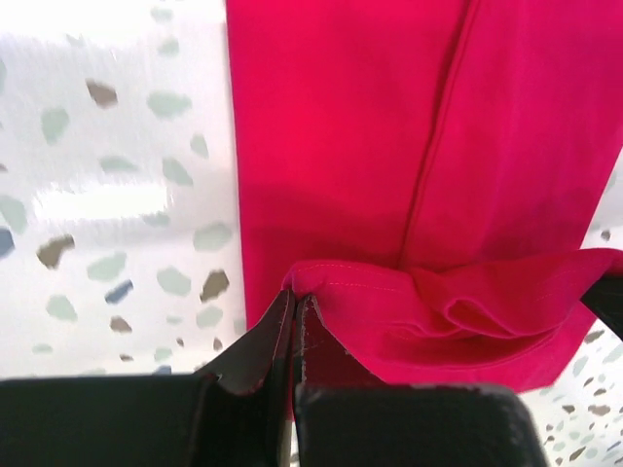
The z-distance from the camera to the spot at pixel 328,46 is 16.0 cm.
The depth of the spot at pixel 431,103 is 18.1 cm.
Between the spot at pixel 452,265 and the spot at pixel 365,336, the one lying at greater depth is the spot at pixel 452,265.
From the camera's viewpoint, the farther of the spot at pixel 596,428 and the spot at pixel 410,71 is the spot at pixel 596,428.
